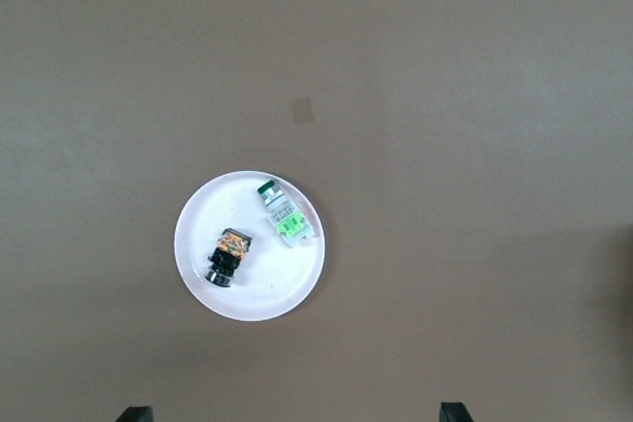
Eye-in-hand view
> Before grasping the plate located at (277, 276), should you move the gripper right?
No
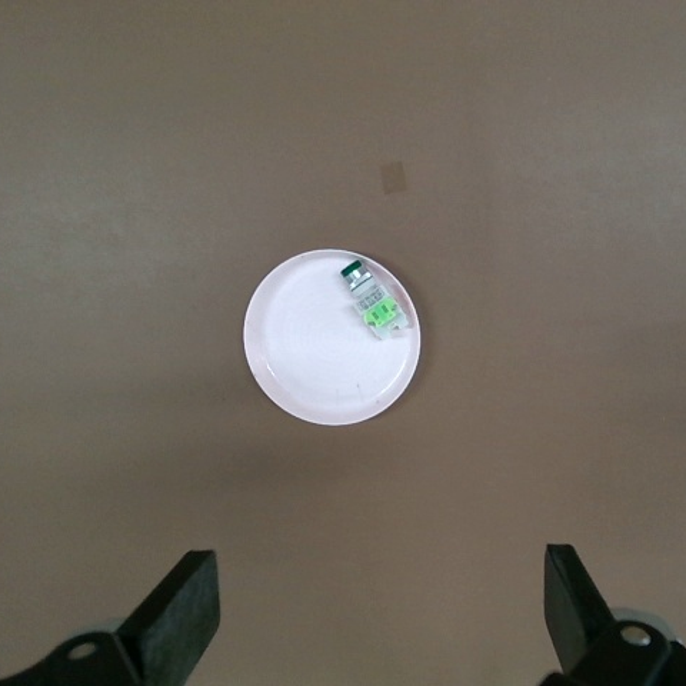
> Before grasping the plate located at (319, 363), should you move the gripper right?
No
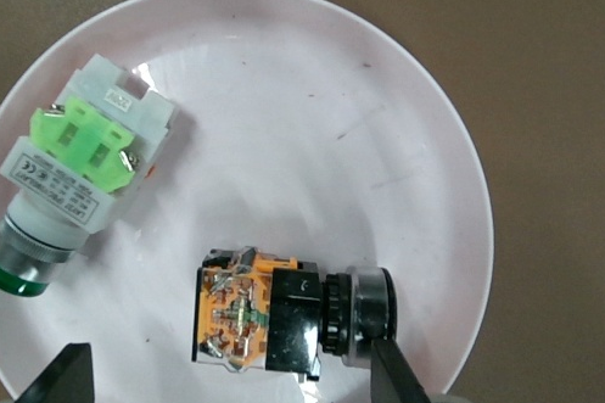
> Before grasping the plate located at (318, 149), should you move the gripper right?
Yes
